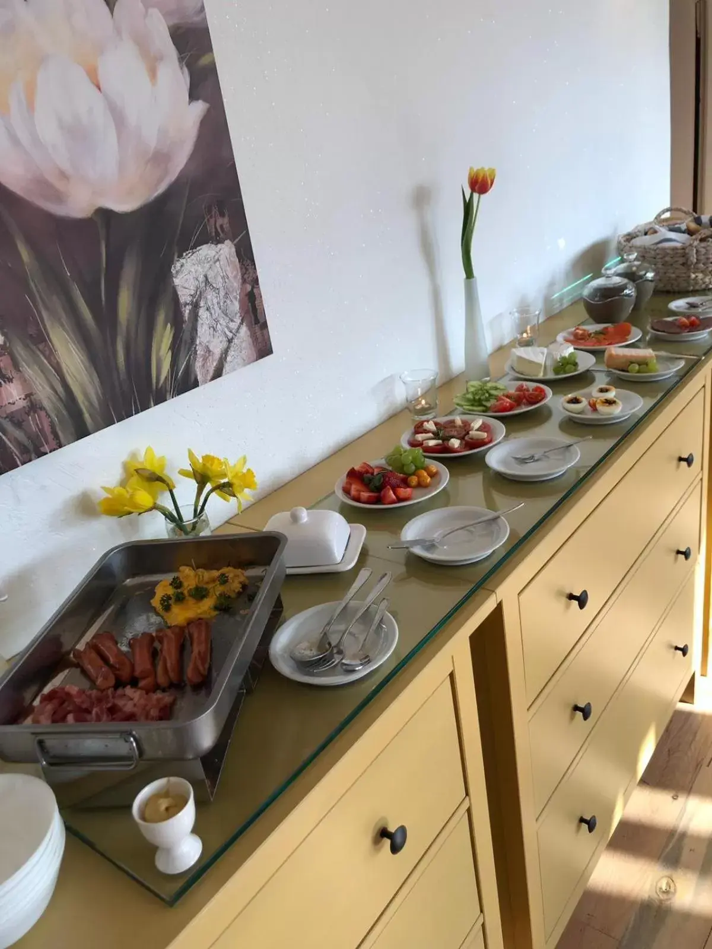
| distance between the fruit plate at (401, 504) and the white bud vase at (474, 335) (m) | 0.53 |
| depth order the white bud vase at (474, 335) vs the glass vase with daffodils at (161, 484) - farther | white bud vase |
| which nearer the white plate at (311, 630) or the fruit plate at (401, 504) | white plate |
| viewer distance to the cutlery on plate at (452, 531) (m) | 1.54 |
